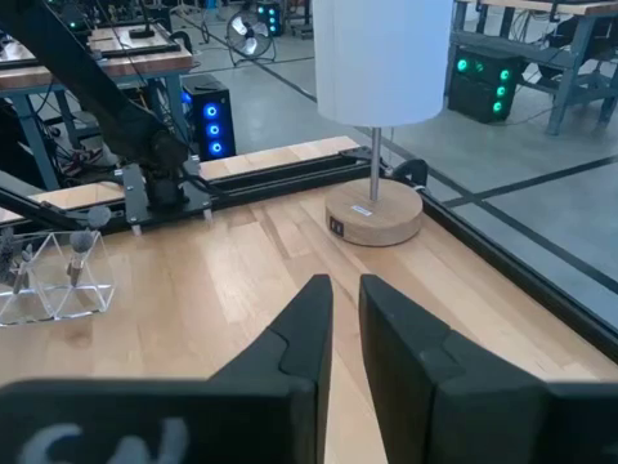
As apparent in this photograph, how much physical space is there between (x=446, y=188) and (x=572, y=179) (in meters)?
0.780

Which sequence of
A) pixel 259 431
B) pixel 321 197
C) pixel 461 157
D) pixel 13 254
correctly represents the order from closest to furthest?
pixel 259 431 < pixel 13 254 < pixel 321 197 < pixel 461 157

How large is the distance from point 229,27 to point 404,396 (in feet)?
17.369

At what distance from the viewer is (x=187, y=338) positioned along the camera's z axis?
17.56 inches

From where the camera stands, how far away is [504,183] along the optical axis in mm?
2529

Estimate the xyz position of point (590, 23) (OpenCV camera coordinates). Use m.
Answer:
(1.688, -1.247, 2.539)

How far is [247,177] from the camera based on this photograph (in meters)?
0.713

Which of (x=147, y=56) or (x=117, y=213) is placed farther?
(x=147, y=56)

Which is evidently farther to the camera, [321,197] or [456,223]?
[321,197]

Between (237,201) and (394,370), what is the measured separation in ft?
2.003

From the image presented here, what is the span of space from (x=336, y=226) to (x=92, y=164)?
1.772 m

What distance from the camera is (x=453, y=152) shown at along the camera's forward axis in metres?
2.872

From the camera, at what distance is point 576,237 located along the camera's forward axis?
2.066 metres

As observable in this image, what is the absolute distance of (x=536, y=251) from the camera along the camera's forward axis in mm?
1985

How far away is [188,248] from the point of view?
577 millimetres

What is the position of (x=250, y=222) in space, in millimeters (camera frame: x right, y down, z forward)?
(-89, -15, 631)

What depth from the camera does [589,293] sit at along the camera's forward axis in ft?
5.756
